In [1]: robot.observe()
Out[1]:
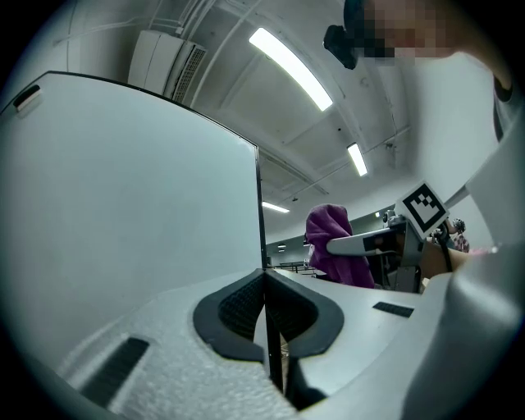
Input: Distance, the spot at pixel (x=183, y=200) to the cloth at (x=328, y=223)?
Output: 30.9 cm
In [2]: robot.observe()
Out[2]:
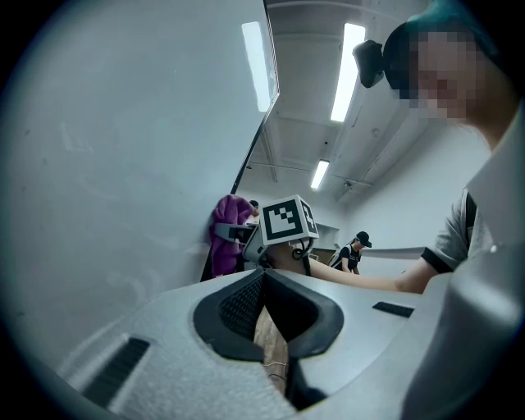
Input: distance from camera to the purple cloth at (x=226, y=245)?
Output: 23.3 cm
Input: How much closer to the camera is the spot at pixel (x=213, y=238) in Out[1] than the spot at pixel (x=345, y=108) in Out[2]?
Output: 82.4 cm
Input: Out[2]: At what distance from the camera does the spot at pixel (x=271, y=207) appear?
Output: 18.9 cm
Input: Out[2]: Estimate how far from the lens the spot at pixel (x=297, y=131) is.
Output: 239.5 cm
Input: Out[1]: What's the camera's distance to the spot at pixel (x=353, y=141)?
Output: 225.9 cm
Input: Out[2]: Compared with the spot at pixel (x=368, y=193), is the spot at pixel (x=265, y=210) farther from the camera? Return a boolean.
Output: false
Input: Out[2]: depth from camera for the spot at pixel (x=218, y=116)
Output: 19.3 cm
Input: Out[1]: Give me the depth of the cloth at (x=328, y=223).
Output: 19.7 cm
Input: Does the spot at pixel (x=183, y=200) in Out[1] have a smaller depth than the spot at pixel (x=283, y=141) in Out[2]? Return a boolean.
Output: true
